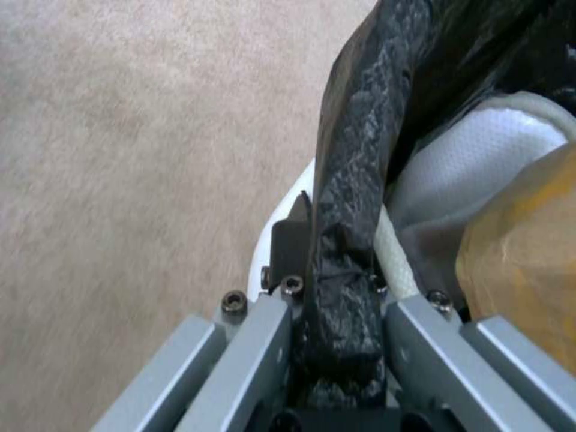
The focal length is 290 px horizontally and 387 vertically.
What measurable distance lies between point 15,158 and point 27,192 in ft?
0.168

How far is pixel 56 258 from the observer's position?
1.281ft

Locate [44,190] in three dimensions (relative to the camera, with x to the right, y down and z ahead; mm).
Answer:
(-350, -26, 420)

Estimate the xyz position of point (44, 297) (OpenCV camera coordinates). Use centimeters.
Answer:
(-30.8, 7.9, 36.9)

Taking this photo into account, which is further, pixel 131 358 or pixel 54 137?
pixel 54 137

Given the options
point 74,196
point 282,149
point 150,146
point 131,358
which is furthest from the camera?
point 282,149

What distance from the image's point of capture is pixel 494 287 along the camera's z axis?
0.430 ft

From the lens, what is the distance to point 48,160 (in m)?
0.439

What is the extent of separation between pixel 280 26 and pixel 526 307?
771mm

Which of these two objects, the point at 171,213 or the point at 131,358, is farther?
the point at 171,213

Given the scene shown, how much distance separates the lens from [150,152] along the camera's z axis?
0.498 metres

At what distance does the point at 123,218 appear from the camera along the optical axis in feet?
1.444

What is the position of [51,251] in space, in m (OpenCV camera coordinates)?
(-0.318, 0.037, 0.392)

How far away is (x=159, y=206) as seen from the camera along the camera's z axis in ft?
1.522

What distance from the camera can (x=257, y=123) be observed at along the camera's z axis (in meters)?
0.603

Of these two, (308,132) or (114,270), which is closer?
(114,270)

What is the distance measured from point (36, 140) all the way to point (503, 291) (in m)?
0.586

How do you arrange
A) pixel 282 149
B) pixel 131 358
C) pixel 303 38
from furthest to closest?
pixel 303 38, pixel 282 149, pixel 131 358

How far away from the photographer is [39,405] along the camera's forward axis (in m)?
0.327

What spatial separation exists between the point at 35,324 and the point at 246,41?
1.891 ft

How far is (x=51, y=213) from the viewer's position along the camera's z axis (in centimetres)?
41.1

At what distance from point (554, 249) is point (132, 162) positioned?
51.8cm

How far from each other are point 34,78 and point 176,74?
0.226 m
